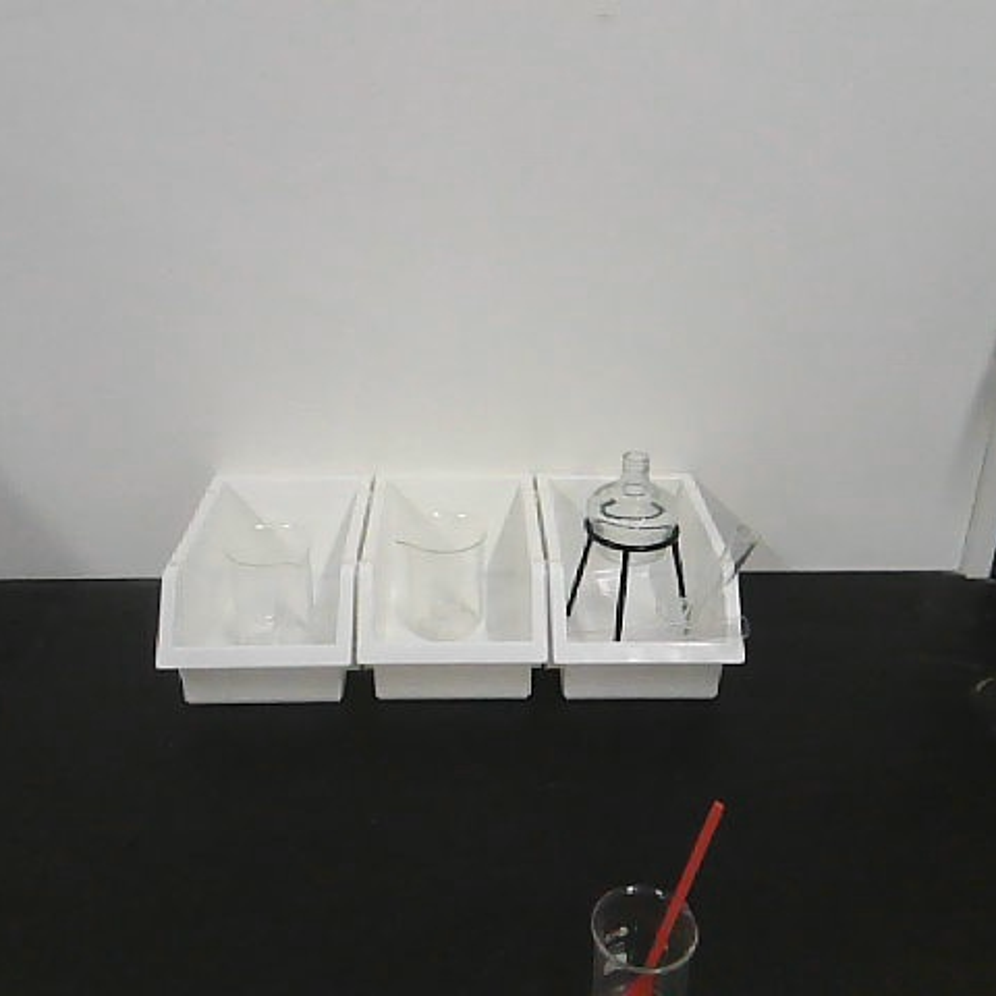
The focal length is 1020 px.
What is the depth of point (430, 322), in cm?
94.6
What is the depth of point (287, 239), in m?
0.910
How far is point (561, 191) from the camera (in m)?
0.896
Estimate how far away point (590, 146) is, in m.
0.883
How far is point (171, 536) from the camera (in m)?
1.025
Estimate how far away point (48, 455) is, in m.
0.996
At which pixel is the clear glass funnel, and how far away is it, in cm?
(714, 548), 88.5 cm
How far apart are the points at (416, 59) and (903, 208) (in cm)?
45.2
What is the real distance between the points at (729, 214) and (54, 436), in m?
0.668
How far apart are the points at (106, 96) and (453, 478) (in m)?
0.452
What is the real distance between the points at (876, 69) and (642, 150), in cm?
20.6
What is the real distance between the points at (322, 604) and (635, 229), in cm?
45.7
